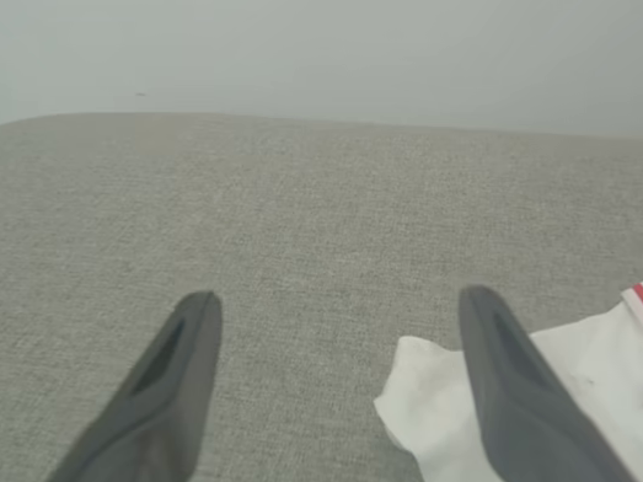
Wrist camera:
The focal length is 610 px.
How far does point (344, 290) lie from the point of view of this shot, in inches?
9.9 in
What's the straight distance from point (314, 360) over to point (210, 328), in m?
0.124 m
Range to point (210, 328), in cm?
10.1 cm
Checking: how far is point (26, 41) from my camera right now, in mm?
671 mm
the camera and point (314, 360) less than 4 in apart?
No
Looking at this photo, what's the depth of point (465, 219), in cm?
29.1 cm
